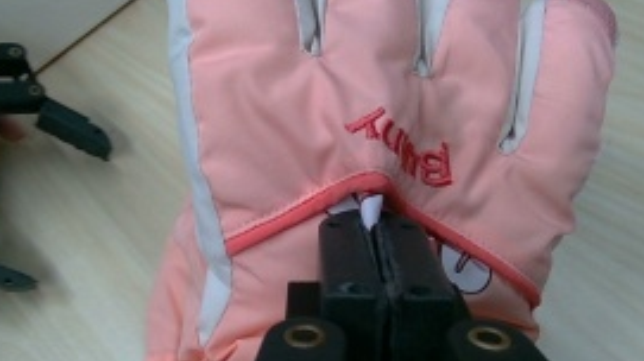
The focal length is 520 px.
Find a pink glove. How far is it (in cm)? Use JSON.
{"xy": [367, 86], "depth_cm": 10.6}
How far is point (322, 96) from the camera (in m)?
0.11
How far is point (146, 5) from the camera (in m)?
0.35
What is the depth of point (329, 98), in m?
0.11
